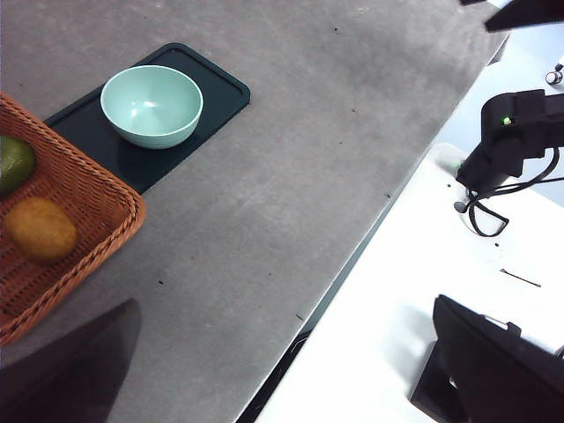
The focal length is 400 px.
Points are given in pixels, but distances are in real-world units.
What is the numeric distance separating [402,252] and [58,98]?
50.5 centimetres

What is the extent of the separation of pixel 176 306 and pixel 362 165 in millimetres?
321

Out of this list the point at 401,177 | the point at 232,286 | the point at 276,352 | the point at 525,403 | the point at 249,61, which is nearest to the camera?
the point at 525,403

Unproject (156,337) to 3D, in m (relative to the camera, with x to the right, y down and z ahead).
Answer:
(-0.136, 0.129, 0.414)

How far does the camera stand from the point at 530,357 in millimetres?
84

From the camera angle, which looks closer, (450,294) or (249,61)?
(450,294)

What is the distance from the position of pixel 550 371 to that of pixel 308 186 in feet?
1.548

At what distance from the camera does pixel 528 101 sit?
467 millimetres

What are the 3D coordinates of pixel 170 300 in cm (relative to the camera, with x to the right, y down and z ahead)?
(-12.8, 9.5, 43.5)

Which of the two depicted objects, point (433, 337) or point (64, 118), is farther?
point (64, 118)

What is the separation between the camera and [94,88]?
22.34 inches

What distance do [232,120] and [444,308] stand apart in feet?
1.679

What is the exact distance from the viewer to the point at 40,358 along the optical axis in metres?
0.087

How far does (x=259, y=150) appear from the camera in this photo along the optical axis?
22.13 inches

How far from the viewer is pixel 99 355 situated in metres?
0.099

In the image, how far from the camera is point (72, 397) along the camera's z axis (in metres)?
0.090

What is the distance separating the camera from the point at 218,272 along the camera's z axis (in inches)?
18.13

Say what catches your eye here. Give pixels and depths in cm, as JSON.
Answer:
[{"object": "golden oval fruit", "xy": [40, 229], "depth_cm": 39.2}, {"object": "teal bowl", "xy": [152, 106], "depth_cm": 55.2}, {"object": "basket", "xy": [98, 203], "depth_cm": 44.4}, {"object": "green fruit", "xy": [13, 162], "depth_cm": 42.6}, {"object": "dark rectangular plate", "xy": [212, 88], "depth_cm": 60.4}]
